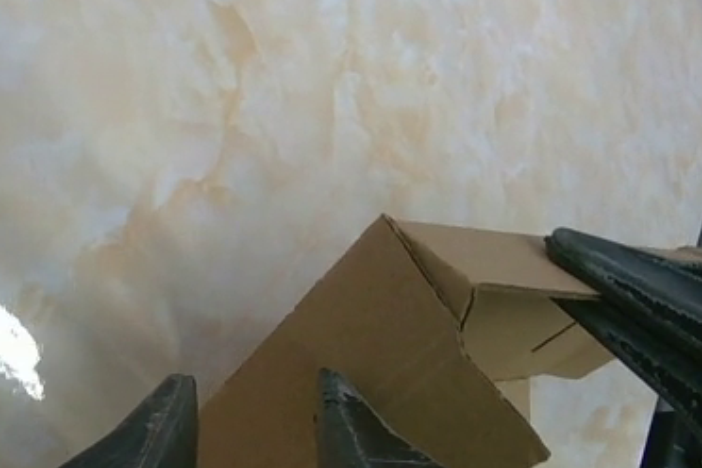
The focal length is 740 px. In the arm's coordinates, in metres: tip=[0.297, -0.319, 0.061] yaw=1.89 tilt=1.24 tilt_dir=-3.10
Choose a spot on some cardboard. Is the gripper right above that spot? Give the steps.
Cardboard: at (431, 314)
Where the gripper would land: (141, 412)
Offset right in the image: about 0.015 m
Offset up in the image: about 0.012 m
Image right, in the arm's axes = (cos(yaw), sin(yaw)) = (cos(1.89), sin(1.89)) = (-0.314, 0.949)
Image up, in the arm's axes = (-sin(yaw), cos(yaw)) = (-0.949, -0.314)
Move = offset right * image right + offset up * image up = 0.015 * (-0.314, 0.949) + 0.012 * (-0.949, -0.314) = (-0.016, 0.010) m
Goal = tip + move = (0.297, -0.319) + (-0.016, 0.010) = (0.281, -0.309) m
Distance to move = sqrt((-0.016)^2 + 0.010^2) = 0.019 m
Lined up (within 0.02 m)? 0.019 < 0.02, so yes
